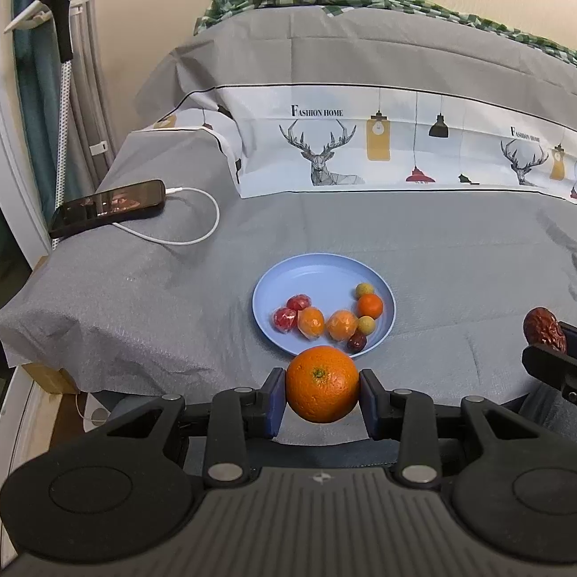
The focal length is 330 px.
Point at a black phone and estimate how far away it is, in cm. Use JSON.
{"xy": [143, 199], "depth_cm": 35.6}
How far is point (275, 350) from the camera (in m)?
0.420
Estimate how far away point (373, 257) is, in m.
0.572
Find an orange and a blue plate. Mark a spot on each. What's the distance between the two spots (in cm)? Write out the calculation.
Orange: at (323, 377), depth ≈ 13.7 cm
Blue plate: at (328, 279), depth ≈ 51.2 cm
Difference in the image plane ≈ 6.1 cm
Depth difference = 51.2 − 13.7 = 37.5 cm
Total distance = √(difference in the image plane² + depth difference²) = √(6.1² + 37.5²) = 38.0 cm
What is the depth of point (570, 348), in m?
0.143
